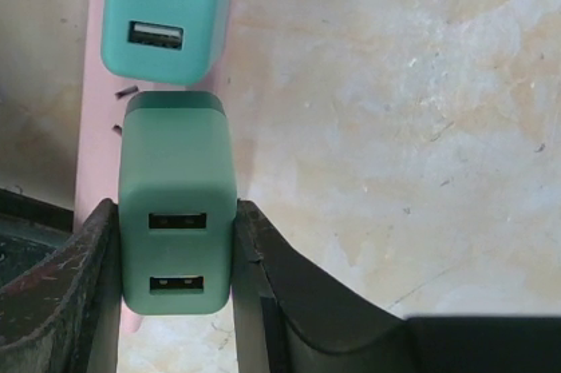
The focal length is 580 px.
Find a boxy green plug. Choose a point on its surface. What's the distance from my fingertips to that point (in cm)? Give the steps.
Where the fingertips would meet: at (184, 209), depth ≈ 14.9 cm
Boxy green plug: at (176, 163), depth ≈ 12.5 cm
Forward = object depth - fingertip depth = 12.5 - 14.9 = -2.4 cm
Right of the fingertips ≈ -0.1 cm
Down from the fingertips ≈ -1.3 cm
Distance = sqrt(forward^2 + right^2 + down^2) = sqrt((-2.4)^2 + (-0.1)^2 + (-1.3)^2) = 2.7 cm
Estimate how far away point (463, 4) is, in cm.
19.1
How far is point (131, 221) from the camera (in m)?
0.121
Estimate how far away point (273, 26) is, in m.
0.200
